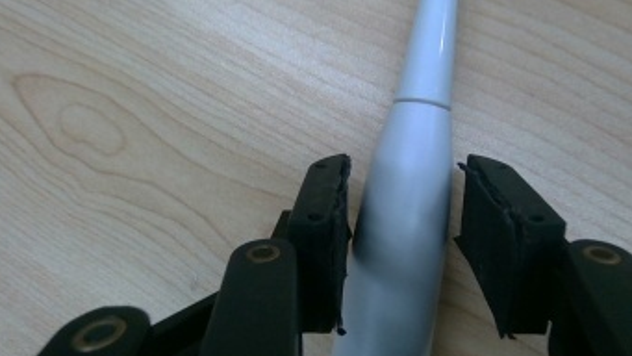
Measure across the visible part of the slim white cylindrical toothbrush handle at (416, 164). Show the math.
Actual size ≈ 1.8 cm
Endpoints: (374, 157), (451, 170)
Size in the image = √((451 − 374)² + (170 − 157)²) = 78 px
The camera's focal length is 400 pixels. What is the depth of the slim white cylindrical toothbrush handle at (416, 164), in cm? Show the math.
Distance from the camera = focal length × actual size ÷ size in the image = 400 × 1.8 ÷ 78 = 9.2 cm
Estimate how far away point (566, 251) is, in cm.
6.9
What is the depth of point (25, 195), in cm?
12.6
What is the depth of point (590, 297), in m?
0.058
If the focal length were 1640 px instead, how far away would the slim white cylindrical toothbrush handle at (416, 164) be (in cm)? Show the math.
Distance from the camera = focal length × actual size ÷ size in the image = 1640 × 1.8 ÷ 78 = 37.8 cm
